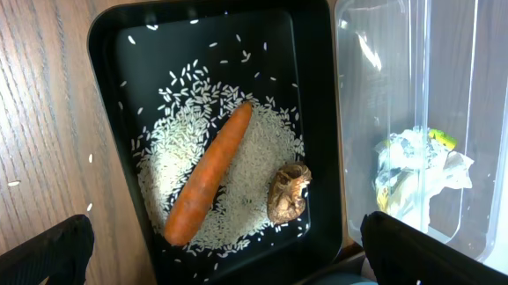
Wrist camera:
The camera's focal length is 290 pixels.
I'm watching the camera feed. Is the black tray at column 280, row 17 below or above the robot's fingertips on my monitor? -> Above.
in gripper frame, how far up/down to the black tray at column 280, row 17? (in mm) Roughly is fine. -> Up by 48 millimetres.
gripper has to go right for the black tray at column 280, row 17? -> Yes.
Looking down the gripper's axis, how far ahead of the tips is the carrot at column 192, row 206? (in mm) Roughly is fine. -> 111 millimetres.
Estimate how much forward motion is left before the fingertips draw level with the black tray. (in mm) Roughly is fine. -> 205 millimetres.
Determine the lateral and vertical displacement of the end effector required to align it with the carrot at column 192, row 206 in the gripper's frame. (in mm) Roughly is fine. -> Left by 29 millimetres / down by 89 millimetres.
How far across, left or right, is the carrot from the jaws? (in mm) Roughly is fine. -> Left by 29 millimetres.
